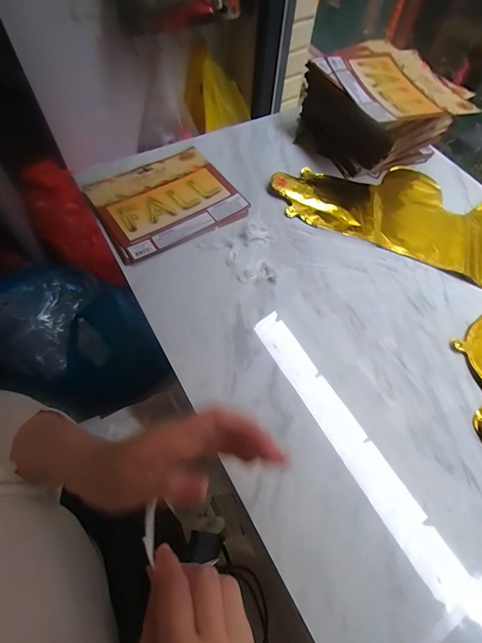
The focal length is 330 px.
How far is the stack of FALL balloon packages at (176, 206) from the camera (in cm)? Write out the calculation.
Opposite edges: (103, 227), (224, 177)
True size ≈ 19.8 cm
Size in pixels = √((224 − 103)² + (227 − 177)²) = 131 px
Distance = focal length × true size / size in pixels = 330 × 19.8 / 131 = 49.9 cm
